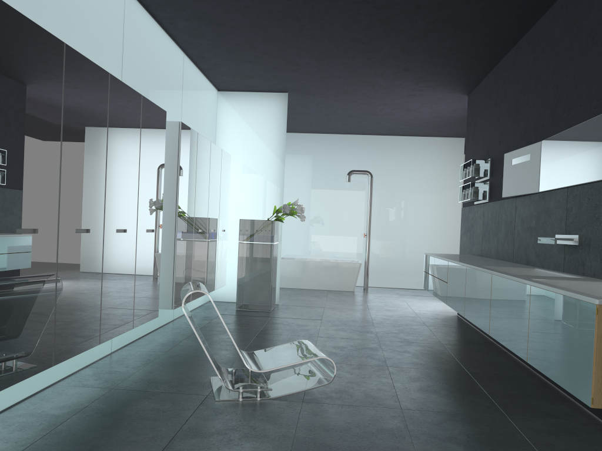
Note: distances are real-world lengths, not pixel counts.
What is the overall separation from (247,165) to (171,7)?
3746mm

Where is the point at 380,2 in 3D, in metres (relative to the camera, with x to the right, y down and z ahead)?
(0.84, -2.46, 5.47)

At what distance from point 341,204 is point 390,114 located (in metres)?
3.03

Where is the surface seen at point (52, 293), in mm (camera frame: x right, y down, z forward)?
(-1679, 381, 3515)

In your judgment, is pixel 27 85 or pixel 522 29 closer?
pixel 27 85

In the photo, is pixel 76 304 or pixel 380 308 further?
pixel 380 308

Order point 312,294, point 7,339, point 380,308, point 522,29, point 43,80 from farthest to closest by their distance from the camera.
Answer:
1. point 312,294
2. point 380,308
3. point 522,29
4. point 43,80
5. point 7,339

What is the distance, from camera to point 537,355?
11.2 feet

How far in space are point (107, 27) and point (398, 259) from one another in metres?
9.35

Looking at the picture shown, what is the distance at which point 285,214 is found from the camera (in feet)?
27.9

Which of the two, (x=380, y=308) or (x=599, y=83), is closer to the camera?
(x=599, y=83)

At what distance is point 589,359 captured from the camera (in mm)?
2703

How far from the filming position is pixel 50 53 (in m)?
3.37

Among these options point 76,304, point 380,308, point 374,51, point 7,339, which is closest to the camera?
point 7,339

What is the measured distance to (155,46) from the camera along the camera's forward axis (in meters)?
6.25

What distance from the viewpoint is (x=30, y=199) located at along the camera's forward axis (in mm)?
3230

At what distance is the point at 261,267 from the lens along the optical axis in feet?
27.9

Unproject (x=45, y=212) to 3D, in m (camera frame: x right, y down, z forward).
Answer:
(-1.66, -0.16, 3.40)

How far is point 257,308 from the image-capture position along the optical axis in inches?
335

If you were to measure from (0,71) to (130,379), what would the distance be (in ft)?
8.95

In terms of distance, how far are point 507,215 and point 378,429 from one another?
12.6ft

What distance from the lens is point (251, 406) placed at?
157 inches

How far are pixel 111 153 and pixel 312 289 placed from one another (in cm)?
801
